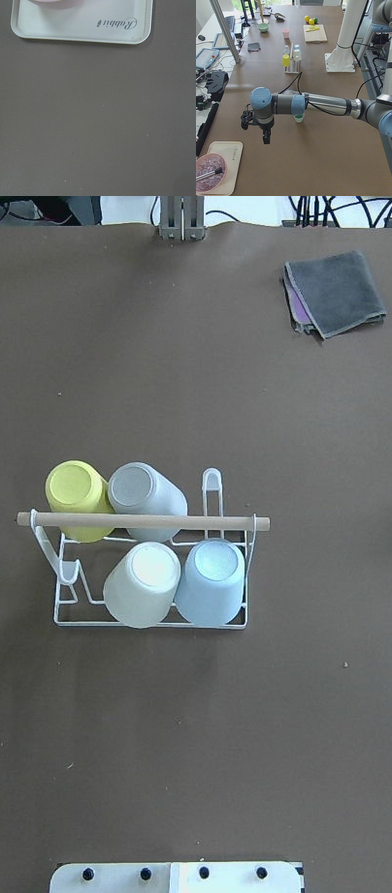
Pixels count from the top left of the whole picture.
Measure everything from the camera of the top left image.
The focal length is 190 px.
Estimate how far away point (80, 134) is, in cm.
41.6
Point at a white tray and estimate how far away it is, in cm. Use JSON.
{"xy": [81, 25], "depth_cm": 42.4}
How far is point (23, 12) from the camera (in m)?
0.43
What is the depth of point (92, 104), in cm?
41.8
